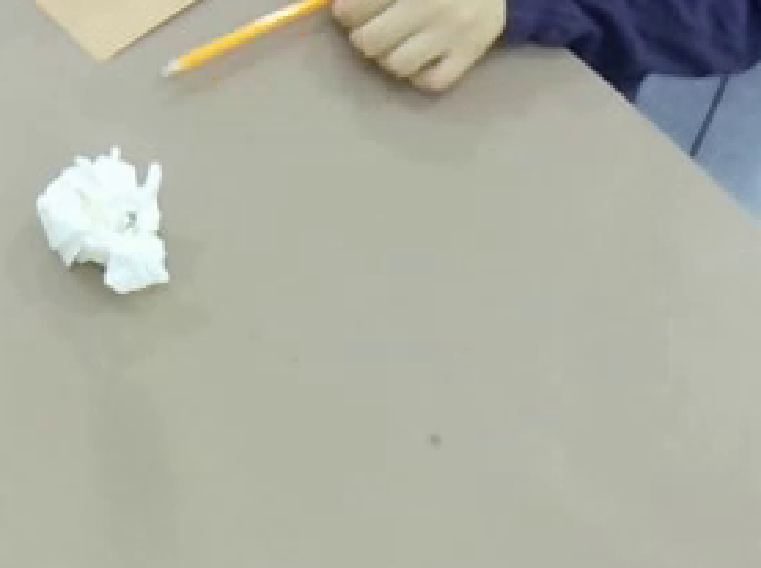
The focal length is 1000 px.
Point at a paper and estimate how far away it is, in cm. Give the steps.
Position in the image: (100, 218)
Opposite edges: (43, 225), (161, 218)
Size in the image = √((161 - 43)² + (225 - 218)²) = 118 px
Physical size ≈ 6.3 cm
Distance from the camera = focal length × physical size / size in the image = 1000 × 6.3 / 118 = 53.4 cm
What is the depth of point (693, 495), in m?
0.502
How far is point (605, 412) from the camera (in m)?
0.514
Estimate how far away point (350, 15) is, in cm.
54.9
